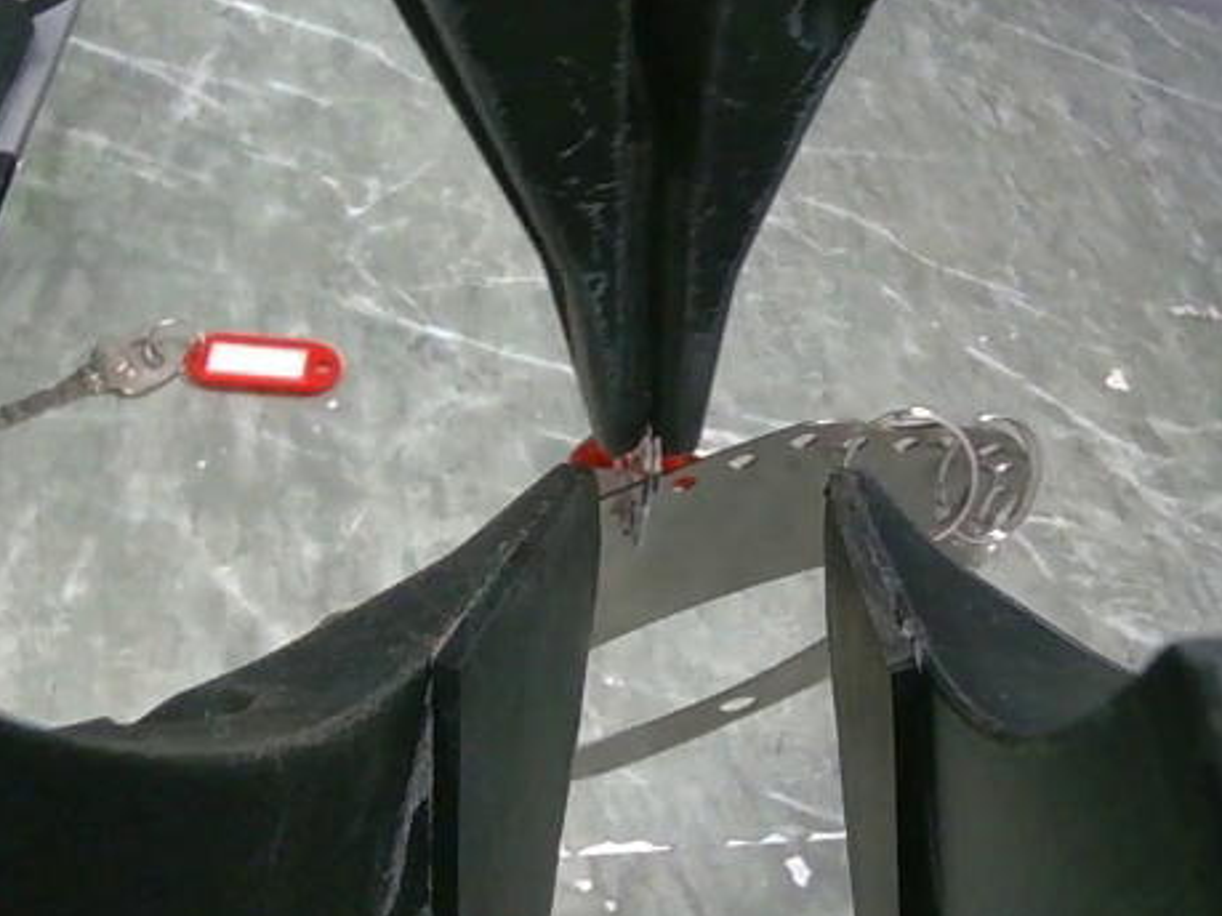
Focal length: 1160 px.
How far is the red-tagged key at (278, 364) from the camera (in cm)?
36.9
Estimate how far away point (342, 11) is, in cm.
52.3
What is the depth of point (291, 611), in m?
0.336
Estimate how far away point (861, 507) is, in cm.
12.4
